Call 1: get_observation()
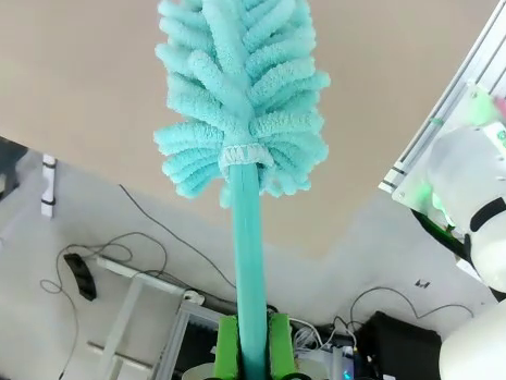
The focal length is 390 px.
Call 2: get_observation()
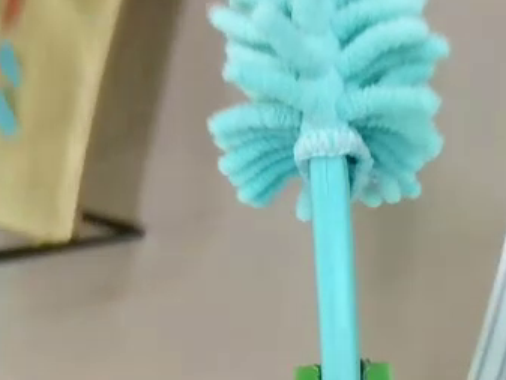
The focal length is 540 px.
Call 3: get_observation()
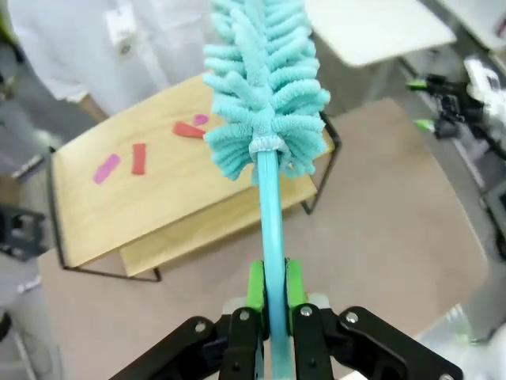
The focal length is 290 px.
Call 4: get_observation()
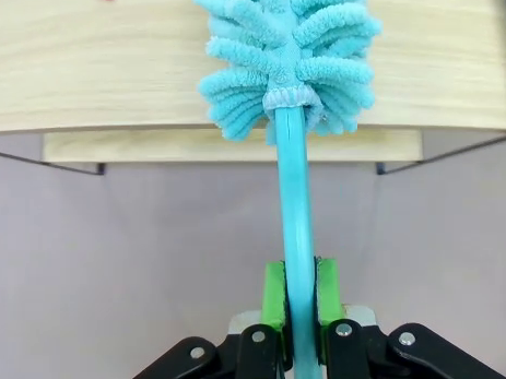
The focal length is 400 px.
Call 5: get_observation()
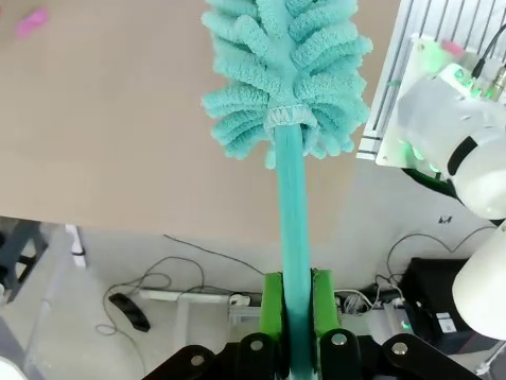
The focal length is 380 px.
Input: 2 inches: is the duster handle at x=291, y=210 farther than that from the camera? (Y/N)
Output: Y
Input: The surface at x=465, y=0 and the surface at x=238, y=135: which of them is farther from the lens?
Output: the surface at x=465, y=0
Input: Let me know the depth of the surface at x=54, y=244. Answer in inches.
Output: 70.0 inches
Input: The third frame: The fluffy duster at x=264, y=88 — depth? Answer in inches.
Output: 5.0 inches
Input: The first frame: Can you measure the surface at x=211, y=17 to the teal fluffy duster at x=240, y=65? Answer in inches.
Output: 0.8 inches
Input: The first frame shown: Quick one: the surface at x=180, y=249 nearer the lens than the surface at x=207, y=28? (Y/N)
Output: N
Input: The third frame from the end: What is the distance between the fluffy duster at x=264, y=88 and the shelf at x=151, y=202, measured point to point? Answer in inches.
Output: 10.6 inches
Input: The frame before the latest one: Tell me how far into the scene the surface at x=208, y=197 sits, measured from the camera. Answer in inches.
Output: 21.4 inches
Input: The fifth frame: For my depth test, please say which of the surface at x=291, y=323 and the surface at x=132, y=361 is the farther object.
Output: the surface at x=132, y=361
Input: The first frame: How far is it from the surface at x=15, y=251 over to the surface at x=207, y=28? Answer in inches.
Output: 92.7 inches
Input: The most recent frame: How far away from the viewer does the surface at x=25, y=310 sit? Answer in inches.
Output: 85.0 inches
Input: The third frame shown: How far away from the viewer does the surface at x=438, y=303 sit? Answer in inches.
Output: 22.9 inches
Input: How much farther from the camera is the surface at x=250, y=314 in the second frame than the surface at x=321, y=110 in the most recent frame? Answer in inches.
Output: 18.0 inches
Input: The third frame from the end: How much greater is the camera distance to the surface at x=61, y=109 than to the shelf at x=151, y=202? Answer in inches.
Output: 64.6 inches
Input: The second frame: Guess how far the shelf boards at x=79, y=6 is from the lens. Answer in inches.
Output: 18.2 inches
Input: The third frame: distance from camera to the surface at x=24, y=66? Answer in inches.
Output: 80.8 inches
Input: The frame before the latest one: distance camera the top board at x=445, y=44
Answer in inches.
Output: 7.8 inches
